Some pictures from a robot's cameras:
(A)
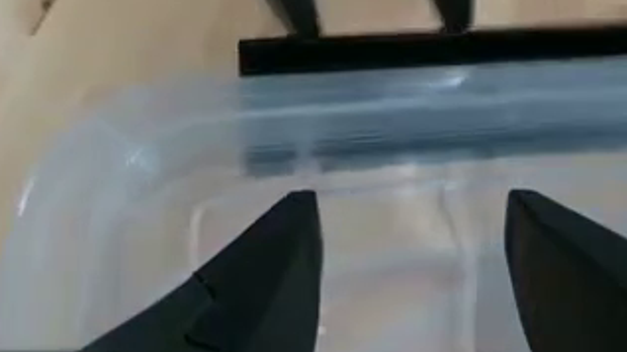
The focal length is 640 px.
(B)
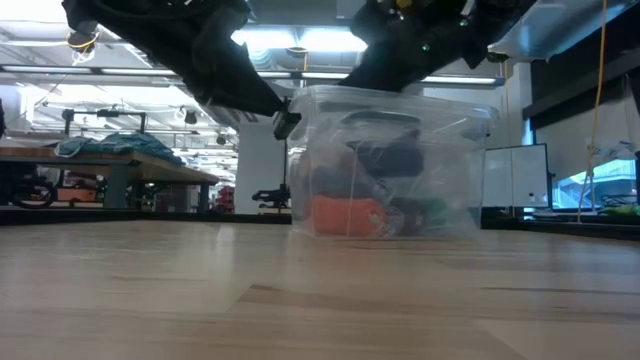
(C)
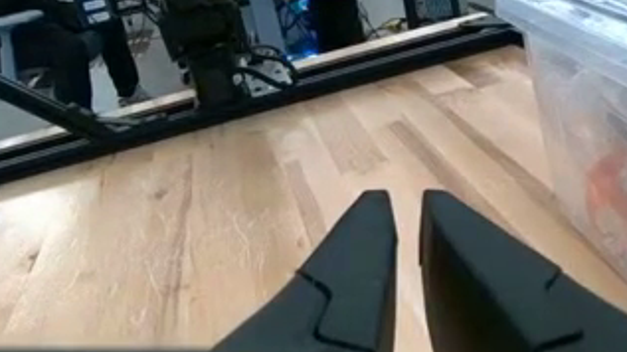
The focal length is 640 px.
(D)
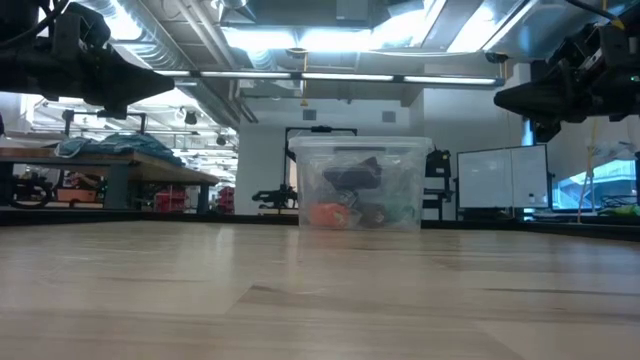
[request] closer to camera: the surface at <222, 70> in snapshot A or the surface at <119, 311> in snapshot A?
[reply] The surface at <119, 311> in snapshot A is closest.
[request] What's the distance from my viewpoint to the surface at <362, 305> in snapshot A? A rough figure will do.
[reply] That's 27 cm.
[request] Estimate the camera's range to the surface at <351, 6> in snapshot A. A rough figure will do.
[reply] Its depth is about 37 cm.
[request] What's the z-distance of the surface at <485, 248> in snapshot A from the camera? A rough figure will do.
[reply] 29 cm, roughly.
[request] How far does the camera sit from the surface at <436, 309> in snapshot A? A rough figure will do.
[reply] About 27 cm.
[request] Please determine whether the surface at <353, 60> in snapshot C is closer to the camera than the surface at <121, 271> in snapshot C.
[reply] No
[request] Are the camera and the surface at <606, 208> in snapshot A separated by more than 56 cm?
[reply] No
